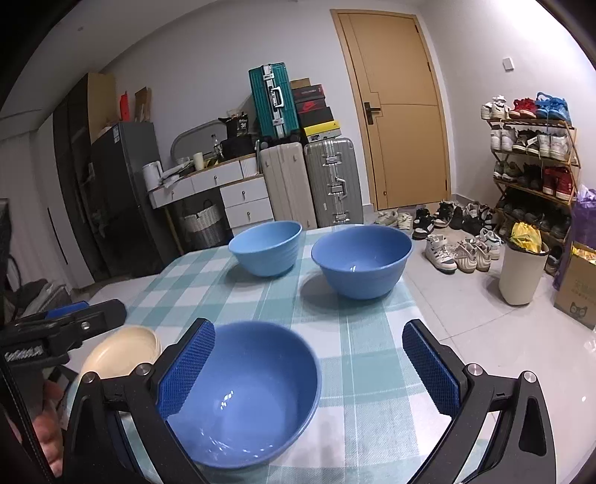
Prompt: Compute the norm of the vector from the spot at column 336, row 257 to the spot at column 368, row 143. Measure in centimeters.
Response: 183.4 centimeters.

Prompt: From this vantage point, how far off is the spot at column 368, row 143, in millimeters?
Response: 1849 millimeters.

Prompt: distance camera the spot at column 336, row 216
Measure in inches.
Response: 64.3 inches.

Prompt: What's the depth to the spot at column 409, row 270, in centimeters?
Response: 117.8 centimeters.

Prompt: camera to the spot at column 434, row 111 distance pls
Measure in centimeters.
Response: 166.9 centimeters.

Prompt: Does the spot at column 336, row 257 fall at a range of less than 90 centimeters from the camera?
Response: Yes.

